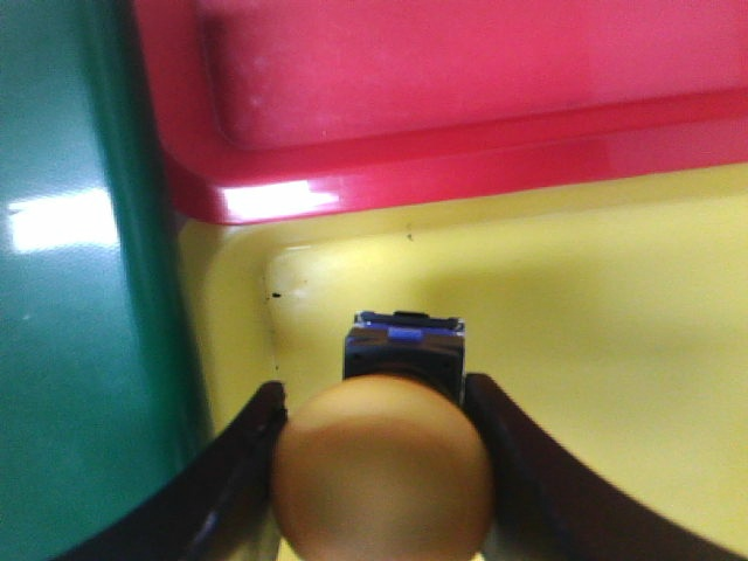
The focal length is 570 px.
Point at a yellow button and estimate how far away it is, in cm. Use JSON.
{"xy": [385, 469], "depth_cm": 8.5}
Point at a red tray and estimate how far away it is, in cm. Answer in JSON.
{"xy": [468, 95], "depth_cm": 19.2}
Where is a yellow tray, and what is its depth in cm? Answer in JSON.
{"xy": [608, 352], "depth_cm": 20.5}
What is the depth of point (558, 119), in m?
0.181
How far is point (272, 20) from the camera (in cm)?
19.2
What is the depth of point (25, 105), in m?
0.130
